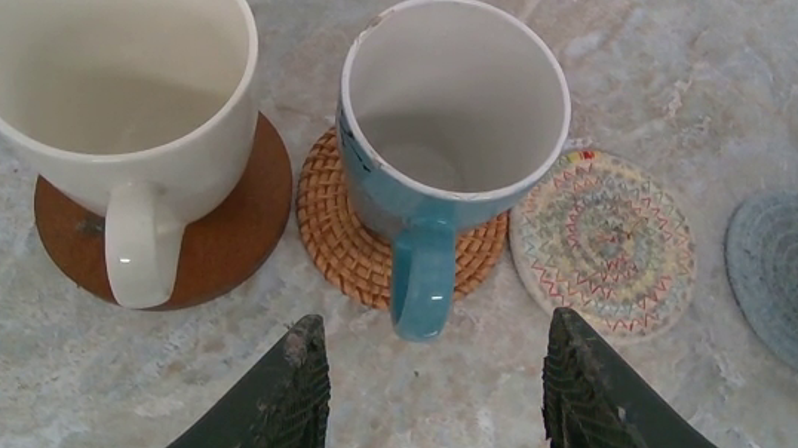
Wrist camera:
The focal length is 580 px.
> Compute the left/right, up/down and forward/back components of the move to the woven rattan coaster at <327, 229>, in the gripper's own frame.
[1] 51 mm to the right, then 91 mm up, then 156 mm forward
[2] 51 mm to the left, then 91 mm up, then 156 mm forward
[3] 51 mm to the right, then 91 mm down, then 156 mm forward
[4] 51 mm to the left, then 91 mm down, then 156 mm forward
4
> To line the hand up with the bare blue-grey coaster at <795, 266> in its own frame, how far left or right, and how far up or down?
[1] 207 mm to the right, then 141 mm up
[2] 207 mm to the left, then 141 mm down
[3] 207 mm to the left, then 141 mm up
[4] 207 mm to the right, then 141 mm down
4
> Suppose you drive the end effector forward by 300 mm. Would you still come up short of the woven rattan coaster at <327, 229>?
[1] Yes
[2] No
2
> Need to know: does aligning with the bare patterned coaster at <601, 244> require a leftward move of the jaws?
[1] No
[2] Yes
1
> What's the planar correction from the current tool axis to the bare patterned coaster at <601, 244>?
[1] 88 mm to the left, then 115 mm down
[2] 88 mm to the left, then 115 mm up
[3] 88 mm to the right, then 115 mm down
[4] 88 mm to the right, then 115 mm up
3
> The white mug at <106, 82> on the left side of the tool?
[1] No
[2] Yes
2
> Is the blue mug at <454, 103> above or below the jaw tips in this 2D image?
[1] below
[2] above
2
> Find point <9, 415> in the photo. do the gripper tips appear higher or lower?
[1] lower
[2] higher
2
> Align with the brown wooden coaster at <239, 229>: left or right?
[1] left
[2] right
1
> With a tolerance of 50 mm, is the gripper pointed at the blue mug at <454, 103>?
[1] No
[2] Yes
2
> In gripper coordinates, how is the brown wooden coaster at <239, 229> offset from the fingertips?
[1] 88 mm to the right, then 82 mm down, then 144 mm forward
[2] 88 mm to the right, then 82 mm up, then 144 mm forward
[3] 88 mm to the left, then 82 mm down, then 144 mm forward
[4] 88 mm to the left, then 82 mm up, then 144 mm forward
3
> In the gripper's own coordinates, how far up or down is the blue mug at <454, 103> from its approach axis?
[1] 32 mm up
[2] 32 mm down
2
